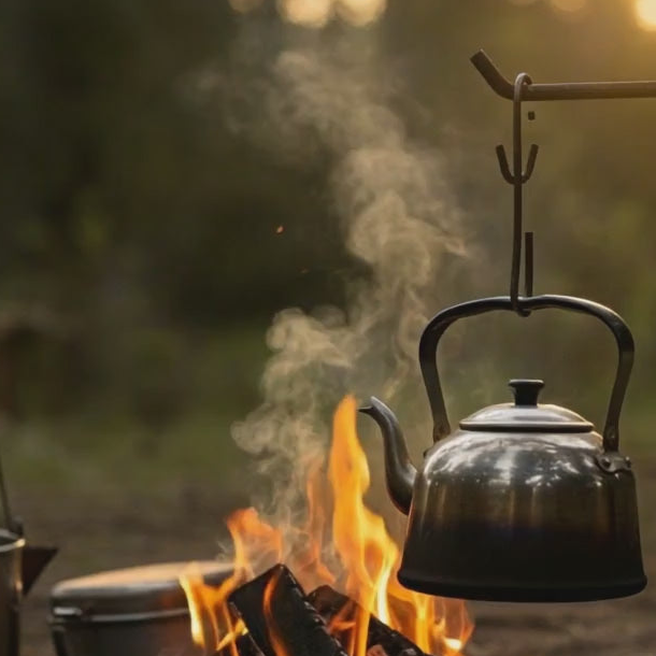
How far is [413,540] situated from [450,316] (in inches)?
17.0

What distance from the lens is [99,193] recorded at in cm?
1411

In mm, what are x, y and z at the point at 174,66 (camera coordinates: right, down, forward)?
(-1400, -2389, 13575)

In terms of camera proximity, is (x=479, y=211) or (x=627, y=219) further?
(x=627, y=219)

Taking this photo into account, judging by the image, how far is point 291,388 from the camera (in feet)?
30.6

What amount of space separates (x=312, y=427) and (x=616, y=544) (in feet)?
11.2

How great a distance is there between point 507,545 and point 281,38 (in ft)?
41.8

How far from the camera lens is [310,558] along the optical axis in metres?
3.95

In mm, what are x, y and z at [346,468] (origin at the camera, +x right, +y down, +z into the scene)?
(49, 362, 3796)

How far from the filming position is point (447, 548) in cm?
267

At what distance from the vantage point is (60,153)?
1391 centimetres

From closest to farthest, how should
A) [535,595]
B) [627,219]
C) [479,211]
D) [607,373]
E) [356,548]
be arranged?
[535,595], [356,548], [479,211], [607,373], [627,219]

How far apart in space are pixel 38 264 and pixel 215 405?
2264mm

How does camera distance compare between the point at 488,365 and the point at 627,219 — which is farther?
the point at 627,219

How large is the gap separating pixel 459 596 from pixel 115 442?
9.18m

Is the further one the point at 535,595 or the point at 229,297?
the point at 229,297

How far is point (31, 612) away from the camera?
6.16 meters

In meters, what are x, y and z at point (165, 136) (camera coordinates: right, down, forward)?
(-1.52, -1.78, 13.80)

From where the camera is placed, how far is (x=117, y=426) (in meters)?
12.4

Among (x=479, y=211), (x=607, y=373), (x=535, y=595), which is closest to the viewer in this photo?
(x=535, y=595)

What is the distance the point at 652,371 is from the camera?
1425cm

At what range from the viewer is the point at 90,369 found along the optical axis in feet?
43.7

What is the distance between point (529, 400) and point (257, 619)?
92cm
